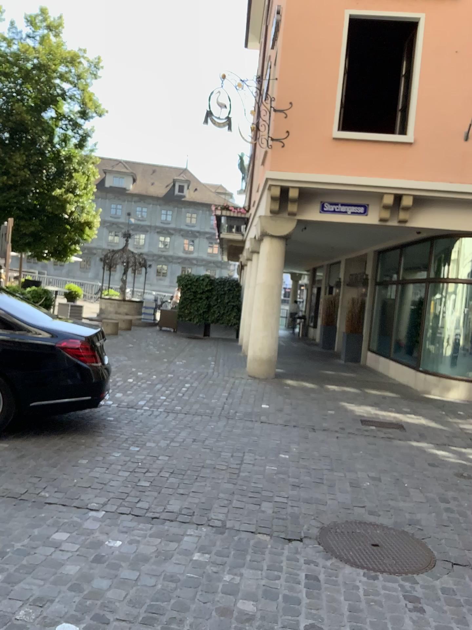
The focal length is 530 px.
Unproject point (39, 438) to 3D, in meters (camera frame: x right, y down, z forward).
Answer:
(-1.83, 1.16, 4.90)

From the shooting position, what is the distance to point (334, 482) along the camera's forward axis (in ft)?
14.3

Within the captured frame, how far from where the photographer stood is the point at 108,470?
425cm

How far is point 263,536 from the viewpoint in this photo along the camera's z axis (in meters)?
3.32

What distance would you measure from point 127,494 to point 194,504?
19.3 inches

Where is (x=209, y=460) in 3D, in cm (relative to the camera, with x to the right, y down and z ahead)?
(-25, 129, 466)

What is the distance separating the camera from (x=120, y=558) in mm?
2887

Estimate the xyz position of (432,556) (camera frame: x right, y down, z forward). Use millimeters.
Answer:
(1216, 1509, 3283)

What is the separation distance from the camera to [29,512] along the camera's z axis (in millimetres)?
3395

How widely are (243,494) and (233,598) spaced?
1.35 m

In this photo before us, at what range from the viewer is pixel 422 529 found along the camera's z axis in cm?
367

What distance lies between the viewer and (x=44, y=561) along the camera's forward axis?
280 cm

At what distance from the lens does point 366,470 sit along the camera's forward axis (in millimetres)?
4691

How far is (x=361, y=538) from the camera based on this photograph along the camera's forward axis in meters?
3.44
